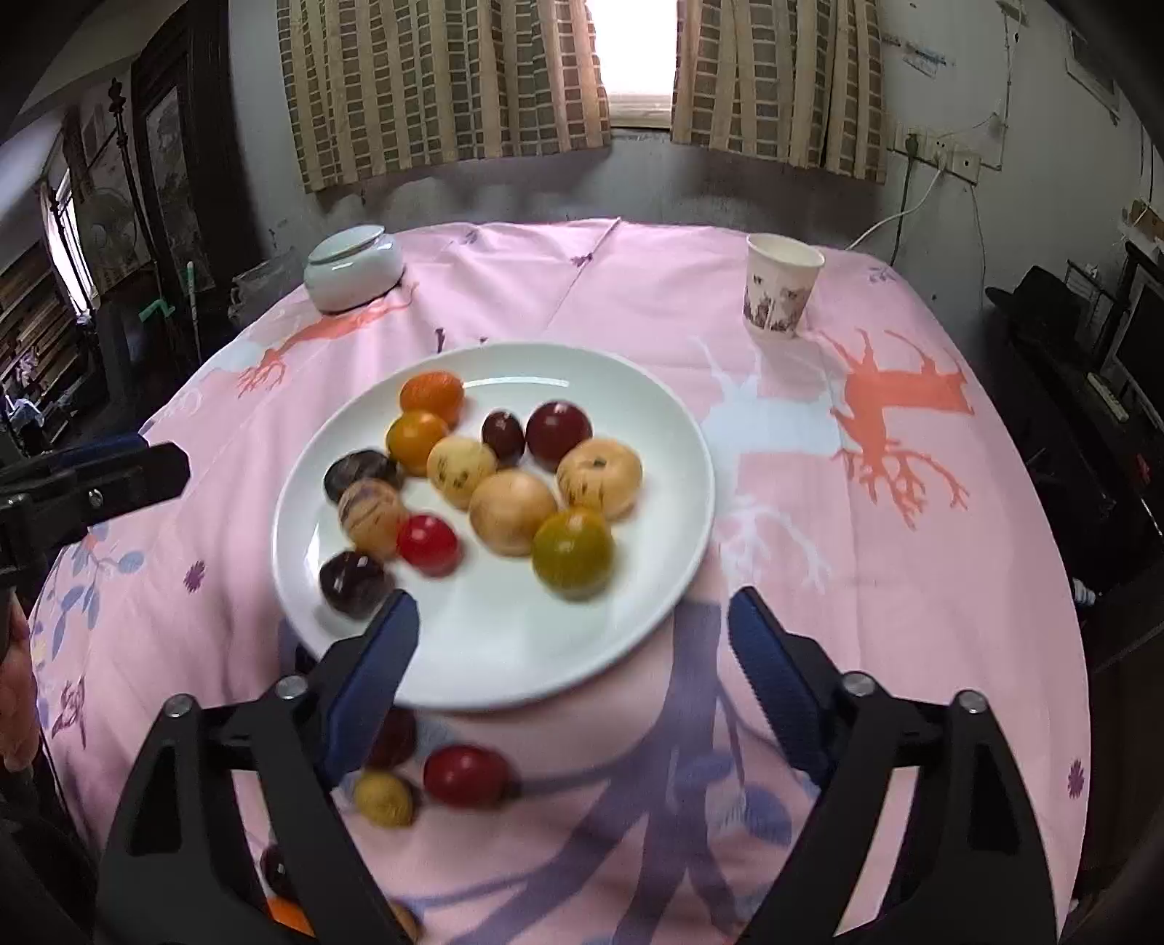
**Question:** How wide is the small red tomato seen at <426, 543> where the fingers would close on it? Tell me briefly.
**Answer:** Somewhere near 34 millimetres.

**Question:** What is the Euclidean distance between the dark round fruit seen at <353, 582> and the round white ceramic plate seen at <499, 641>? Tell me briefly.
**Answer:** Roughly 78 millimetres in a straight line.

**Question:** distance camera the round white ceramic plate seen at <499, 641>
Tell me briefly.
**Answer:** Its depth is about 201 millimetres.

